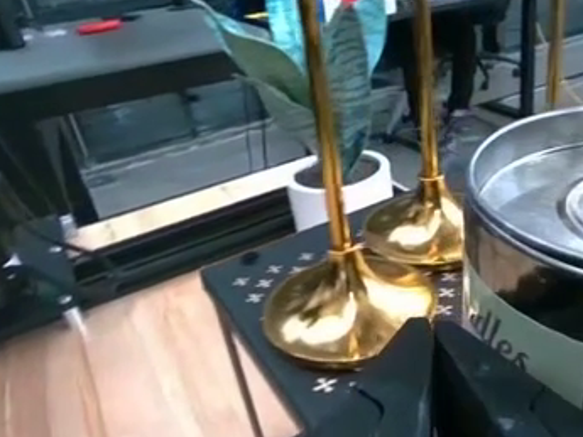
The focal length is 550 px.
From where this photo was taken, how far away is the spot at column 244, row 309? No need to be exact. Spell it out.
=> Twenty-three centimetres.
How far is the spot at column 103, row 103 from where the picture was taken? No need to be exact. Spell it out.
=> Eighty-two centimetres.
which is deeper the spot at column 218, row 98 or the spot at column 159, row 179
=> The spot at column 218, row 98.
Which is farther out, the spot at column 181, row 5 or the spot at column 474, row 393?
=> The spot at column 181, row 5.
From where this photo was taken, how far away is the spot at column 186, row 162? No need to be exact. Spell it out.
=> Three hundred thirty-one centimetres.
